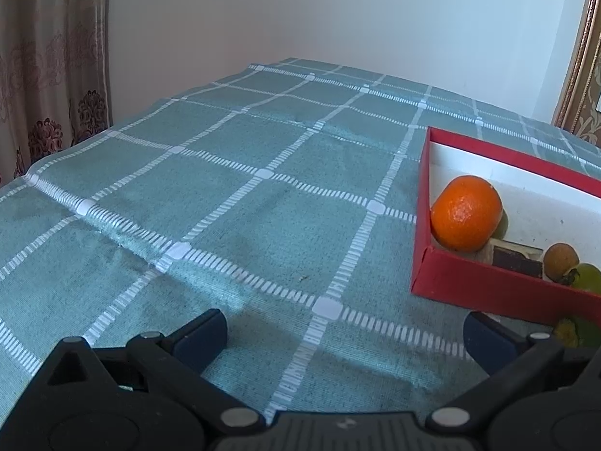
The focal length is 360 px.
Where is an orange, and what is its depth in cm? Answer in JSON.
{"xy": [466, 213], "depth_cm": 17.7}
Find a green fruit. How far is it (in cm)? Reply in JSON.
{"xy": [584, 277], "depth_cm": 17.8}
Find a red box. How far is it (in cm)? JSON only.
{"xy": [453, 283], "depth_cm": 17.9}
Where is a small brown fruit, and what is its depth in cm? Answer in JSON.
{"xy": [560, 257], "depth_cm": 20.5}
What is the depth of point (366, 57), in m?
0.802
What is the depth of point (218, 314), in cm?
13.4
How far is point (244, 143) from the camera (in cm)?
30.9
